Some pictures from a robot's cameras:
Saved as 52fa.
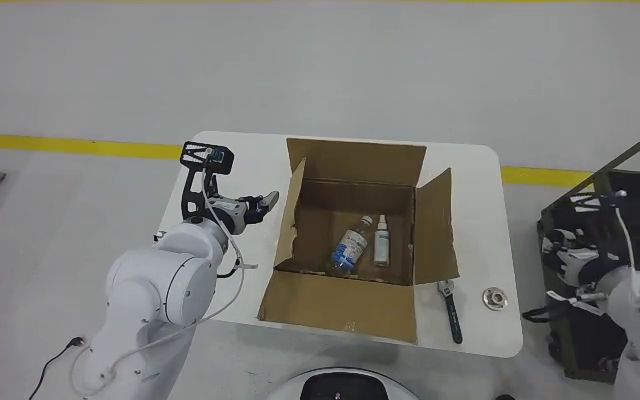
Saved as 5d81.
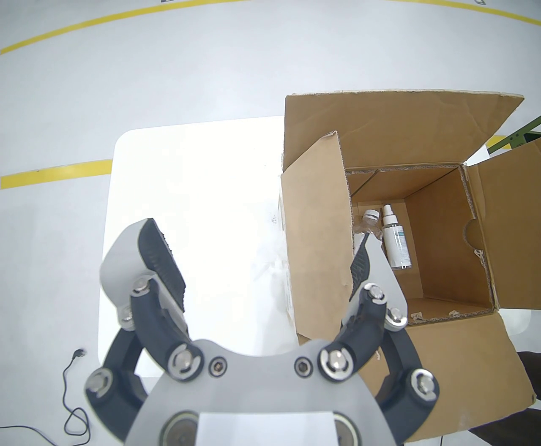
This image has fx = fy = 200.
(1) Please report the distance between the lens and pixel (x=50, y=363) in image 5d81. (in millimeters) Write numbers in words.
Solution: Nine hundred twenty-six millimetres.
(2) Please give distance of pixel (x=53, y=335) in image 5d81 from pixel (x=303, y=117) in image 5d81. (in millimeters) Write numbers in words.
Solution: One thousand five hundred thirty-two millimetres.
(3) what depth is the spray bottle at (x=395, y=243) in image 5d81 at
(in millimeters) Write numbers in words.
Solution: Four hundred thirteen millimetres.
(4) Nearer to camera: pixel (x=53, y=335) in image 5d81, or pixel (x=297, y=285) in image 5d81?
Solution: Pixel (x=297, y=285) in image 5d81.
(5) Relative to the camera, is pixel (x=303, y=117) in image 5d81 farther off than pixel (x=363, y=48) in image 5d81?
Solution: Nope.
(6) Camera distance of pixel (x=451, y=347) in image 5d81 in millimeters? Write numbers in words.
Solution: Two hundred thirty-eight millimetres.
